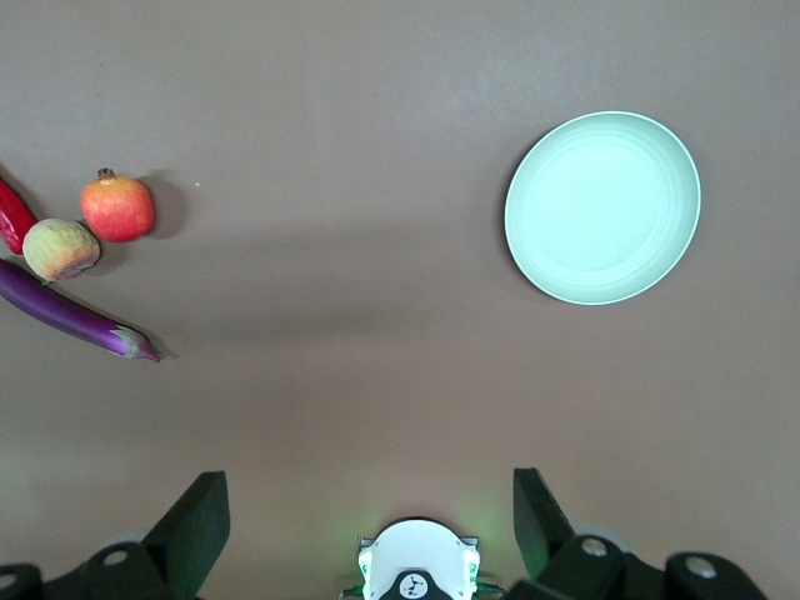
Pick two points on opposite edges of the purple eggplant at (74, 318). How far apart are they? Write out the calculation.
Actual size ~ 4.0 cm
Endpoints: (67, 332), (82, 305)
Size in pixels = sqrt((82 - 67)**2 + (332 - 305)**2) = 31 px
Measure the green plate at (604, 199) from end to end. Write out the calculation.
Actual size ~ 22.8 cm
Endpoints: (530, 280), (674, 136)
Size in pixels = sqrt((674 - 530)**2 + (280 - 136)**2) = 204 px
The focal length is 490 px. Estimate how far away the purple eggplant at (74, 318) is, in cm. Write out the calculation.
Depth = focal length * actual size / size in pixels = 490 * 4.0 / 31 = 63.2 cm
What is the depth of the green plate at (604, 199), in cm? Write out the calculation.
Depth = focal length * actual size / size in pixels = 490 * 22.8 / 204 = 54.8 cm
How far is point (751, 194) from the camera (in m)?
0.567
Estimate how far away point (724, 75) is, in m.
0.532
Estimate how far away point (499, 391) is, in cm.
66.5
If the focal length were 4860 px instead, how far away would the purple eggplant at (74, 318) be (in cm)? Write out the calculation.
Depth = focal length * actual size / size in pixels = 4860 * 4.0 / 31 = 627.1 cm
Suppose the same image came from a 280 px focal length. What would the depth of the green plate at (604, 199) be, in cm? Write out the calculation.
Depth = focal length * actual size / size in pixels = 280 * 22.8 / 204 = 31.3 cm
